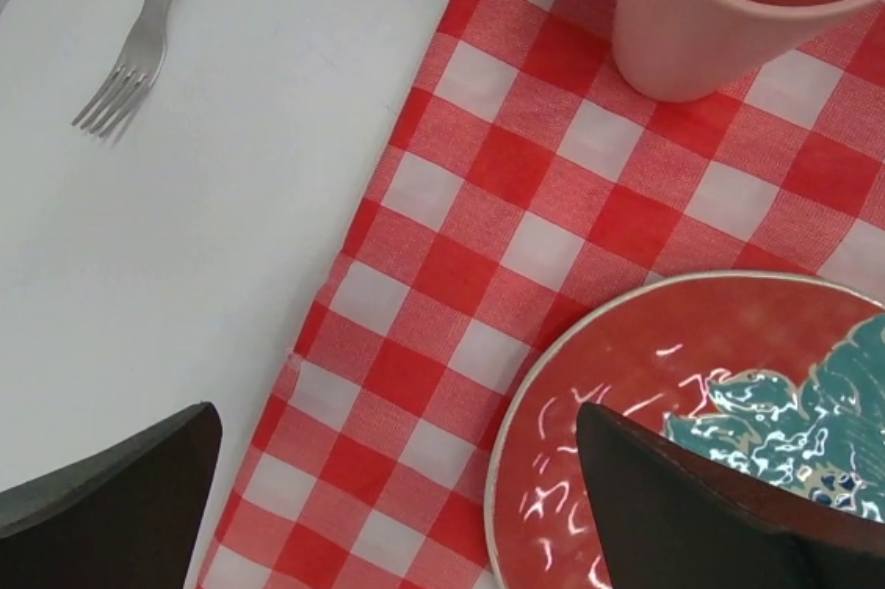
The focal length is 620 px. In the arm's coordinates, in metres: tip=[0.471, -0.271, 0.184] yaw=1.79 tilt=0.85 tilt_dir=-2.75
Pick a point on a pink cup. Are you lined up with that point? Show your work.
Pink cup: pixel (696, 27)
Spot straight below the gripper: (462, 363)
Offset right in the image ≈ 0.082 m
Offset up in the image ≈ 0.113 m
Image right, in the arm's axes = (cos(yaw), sin(yaw)) = (cos(1.79), sin(1.79)) = (-0.217, 0.976)
Image up, in the arm's axes = (-sin(yaw), cos(yaw)) = (-0.976, -0.217)
Move = offset right × image right + offset up × image up = 0.082 × (-0.217, 0.976) + 0.113 × (-0.976, -0.217) = (-0.128, 0.056) m
Goal = tip + move = (0.471, -0.271) + (-0.128, 0.056) = (0.343, -0.215) m
Length of the move = √((-0.128)² + 0.056²) = 0.140 m
Lined up (within 0.02 m)? 0.140 ≥ 0.02, so no
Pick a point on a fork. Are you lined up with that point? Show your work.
Fork: pixel (135, 71)
Spot straight below the gripper: (462, 363)
Offset right in the image ≈ -0.174 m
Offset up in the image ≈ 0.156 m
Image right, in the arm's axes = (cos(yaw), sin(yaw)) = (cos(1.79), sin(1.79)) = (-0.217, 0.976)
Image up, in the arm's axes = (-sin(yaw), cos(yaw)) = (-0.976, -0.217)
Move = offset right × image right + offset up × image up = -0.174 × (-0.217, 0.976) + 0.156 × (-0.976, -0.217) = (-0.114, -0.204) m
Goal = tip + move = (0.471, -0.271) + (-0.114, -0.204) = (0.357, -0.475) m
Length of the move = √((-0.114)² + (-0.204)²) = 0.234 m
Lined up (within 0.02 m)? 0.234 ≥ 0.02, so no
